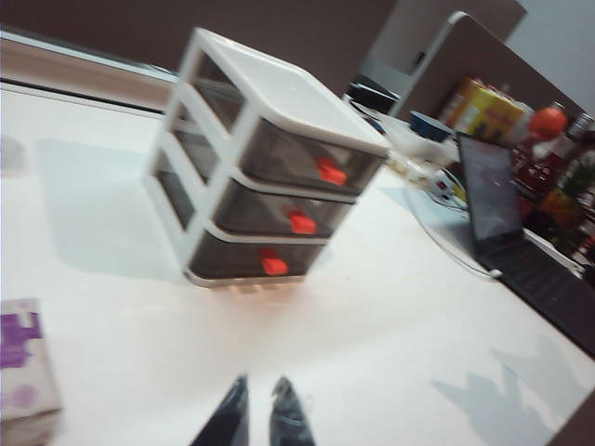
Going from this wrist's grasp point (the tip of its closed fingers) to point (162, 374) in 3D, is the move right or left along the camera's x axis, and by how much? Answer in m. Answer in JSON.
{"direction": "left", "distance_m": 0.081}

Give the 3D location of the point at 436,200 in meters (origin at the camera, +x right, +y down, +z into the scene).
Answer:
(0.284, -0.052, 0.915)

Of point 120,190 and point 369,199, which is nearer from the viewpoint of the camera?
point 120,190

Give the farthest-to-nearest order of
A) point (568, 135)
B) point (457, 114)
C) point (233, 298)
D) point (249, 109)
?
1. point (457, 114)
2. point (568, 135)
3. point (233, 298)
4. point (249, 109)

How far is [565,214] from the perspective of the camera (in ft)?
3.027

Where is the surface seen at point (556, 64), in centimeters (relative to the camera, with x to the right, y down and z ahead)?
(104.3, -66.4, 176.1)

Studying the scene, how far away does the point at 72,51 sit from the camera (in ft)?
1.913

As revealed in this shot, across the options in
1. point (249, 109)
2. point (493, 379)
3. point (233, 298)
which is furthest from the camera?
point (493, 379)

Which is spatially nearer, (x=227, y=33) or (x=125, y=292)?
(x=125, y=292)

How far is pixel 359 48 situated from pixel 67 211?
2.237ft

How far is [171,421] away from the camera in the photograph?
247 millimetres

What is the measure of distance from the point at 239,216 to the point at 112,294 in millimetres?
106

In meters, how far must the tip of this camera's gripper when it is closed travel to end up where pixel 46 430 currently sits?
0.179

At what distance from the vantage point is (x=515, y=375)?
472 millimetres

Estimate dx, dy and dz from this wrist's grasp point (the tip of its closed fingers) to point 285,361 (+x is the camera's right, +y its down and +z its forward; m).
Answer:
(-0.006, 0.069, 0.232)

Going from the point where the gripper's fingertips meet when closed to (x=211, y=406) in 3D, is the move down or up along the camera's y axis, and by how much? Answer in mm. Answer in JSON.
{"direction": "down", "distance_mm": 77}

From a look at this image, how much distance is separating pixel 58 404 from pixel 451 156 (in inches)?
35.65

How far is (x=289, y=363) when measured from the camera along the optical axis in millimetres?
327

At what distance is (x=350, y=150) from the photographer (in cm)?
34.0

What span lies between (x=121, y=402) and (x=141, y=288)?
95 mm

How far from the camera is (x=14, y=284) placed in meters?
0.272

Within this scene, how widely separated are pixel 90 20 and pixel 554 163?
0.924m

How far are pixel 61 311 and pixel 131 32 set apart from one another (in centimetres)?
49.3

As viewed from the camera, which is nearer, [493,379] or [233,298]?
[233,298]

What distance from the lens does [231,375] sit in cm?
29.3

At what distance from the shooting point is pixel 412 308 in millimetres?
484

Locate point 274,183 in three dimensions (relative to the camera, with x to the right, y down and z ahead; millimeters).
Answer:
(-23, -31, 322)
